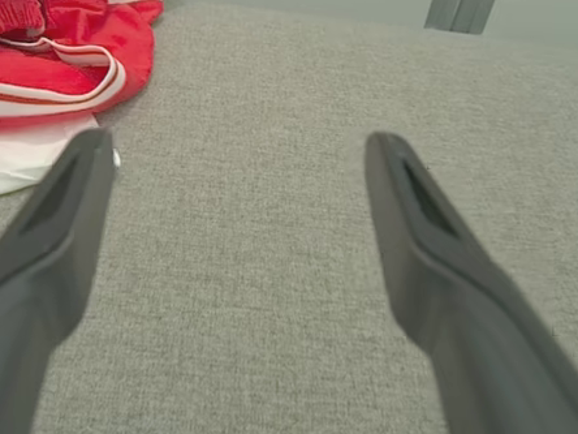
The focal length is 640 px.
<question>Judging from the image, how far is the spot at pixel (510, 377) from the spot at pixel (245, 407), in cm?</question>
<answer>~16.1 centimeters</answer>
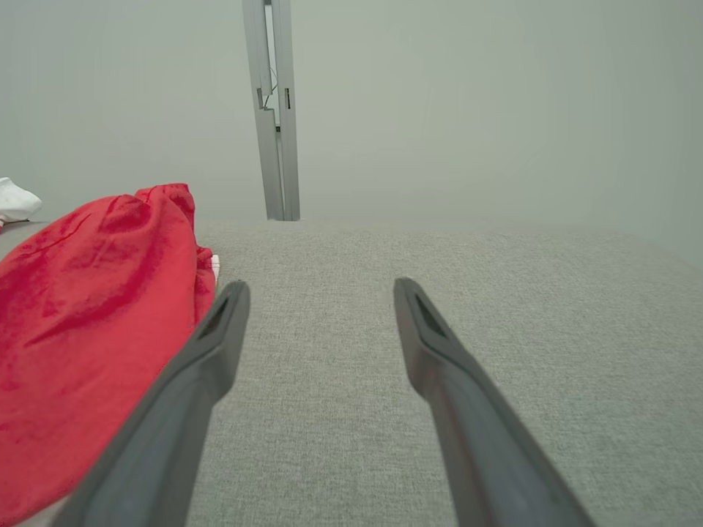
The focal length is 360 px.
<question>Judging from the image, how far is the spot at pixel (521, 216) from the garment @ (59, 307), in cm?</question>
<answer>~79.3 centimeters</answer>
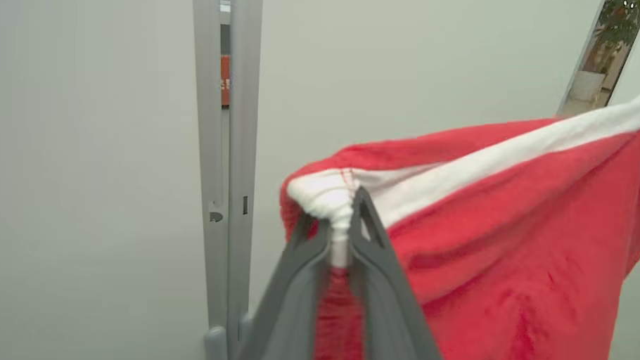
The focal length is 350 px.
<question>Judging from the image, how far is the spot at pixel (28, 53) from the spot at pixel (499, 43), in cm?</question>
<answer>~80.8 centimeters</answer>
